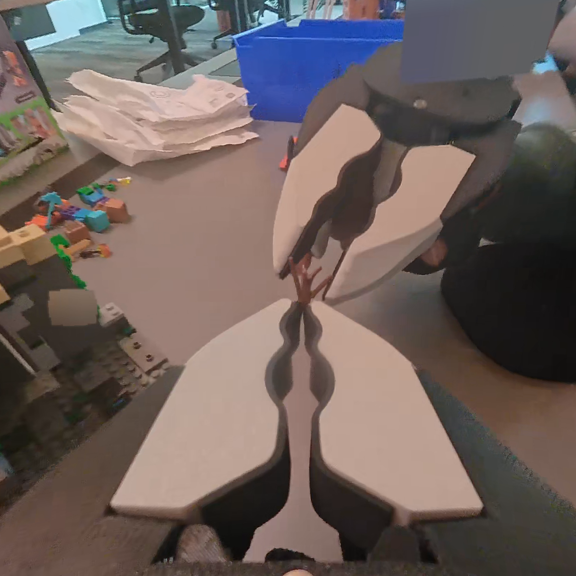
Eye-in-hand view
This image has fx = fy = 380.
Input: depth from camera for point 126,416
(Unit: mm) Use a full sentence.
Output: The depth of point 126,416 is 79 mm.
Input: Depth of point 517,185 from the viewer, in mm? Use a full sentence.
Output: The distance between the lens and point 517,185 is 254 mm.
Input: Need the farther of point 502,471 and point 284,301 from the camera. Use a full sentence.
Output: In terms of distance to the camera, between point 502,471 and point 284,301 the larger belongs to point 284,301.
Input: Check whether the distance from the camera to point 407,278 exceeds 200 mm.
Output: yep
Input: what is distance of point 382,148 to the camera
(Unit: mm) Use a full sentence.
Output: Along the camera's viewing axis, point 382,148 is 181 mm out.
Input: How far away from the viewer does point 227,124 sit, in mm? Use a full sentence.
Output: The depth of point 227,124 is 554 mm.
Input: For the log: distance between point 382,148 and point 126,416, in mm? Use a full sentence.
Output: Measured in 3D, the distance from point 382,148 to point 126,416 is 156 mm.
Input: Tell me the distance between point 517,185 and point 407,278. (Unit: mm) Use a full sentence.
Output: Between point 517,185 and point 407,278, the distance is 96 mm.
